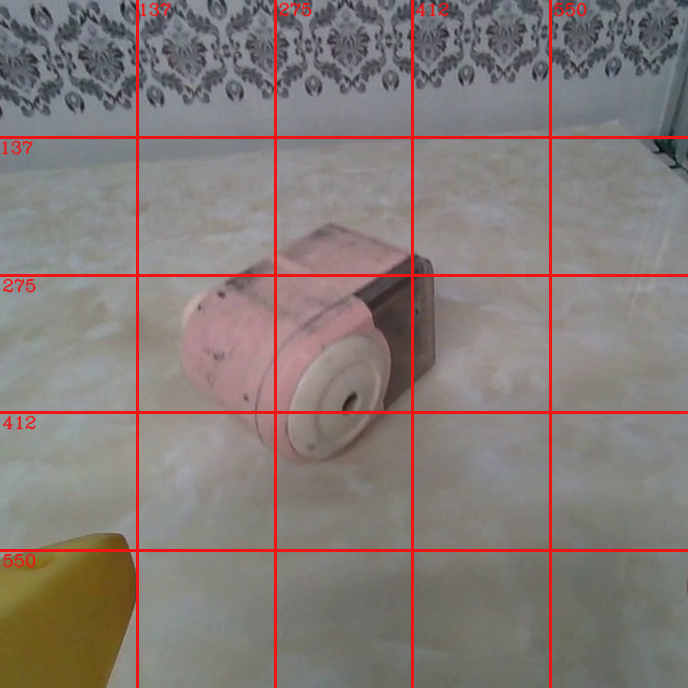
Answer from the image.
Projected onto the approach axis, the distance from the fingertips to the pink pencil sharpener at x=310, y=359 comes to 0.093 m.
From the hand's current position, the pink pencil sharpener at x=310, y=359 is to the left.
